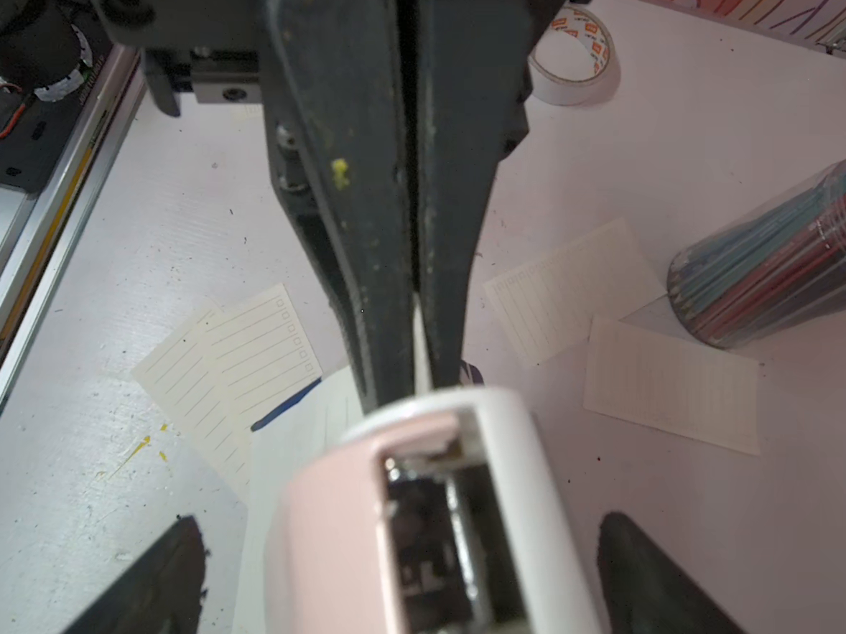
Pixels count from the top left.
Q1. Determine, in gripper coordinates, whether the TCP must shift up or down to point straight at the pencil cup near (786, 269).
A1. down

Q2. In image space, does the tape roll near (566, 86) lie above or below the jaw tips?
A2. above

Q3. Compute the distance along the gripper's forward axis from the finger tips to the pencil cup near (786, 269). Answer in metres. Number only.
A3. 0.214

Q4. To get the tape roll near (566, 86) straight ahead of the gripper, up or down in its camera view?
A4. up

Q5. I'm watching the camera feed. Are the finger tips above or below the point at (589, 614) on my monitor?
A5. above

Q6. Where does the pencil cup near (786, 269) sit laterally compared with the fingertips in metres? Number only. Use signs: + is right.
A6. 0.241

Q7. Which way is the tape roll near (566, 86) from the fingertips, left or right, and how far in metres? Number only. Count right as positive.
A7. 0.139

